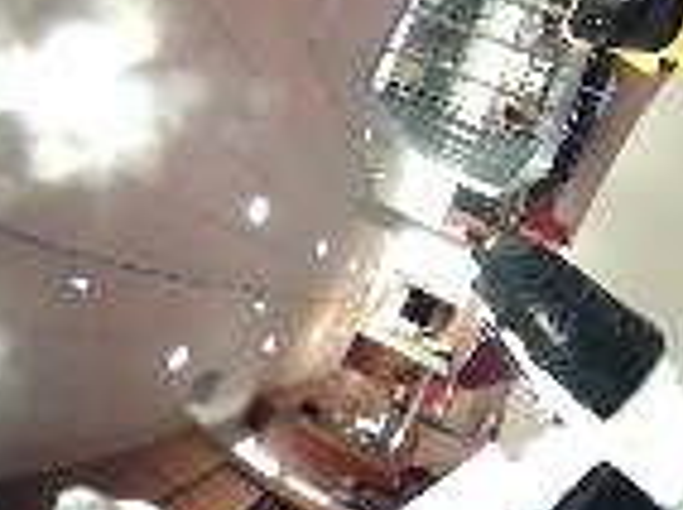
Q: Check whether the surface at [315, 161] lies at a greater depth than the surface at [666, 238].
A: Yes.
Q: Next: the surface at [271, 141] or the surface at [108, 300], which is closer to the camera?
A: The surface at [108, 300].
Q: Compute the depth of the surface at [185, 271] in camera coordinates.
A: 3.32 m.
Q: What depth would a depth sensor at the camera report for the surface at [180, 55]?
A: 2.08 m.
Q: Could you estimate how far the surface at [233, 377] is from the camera?
A: 5.06 m.
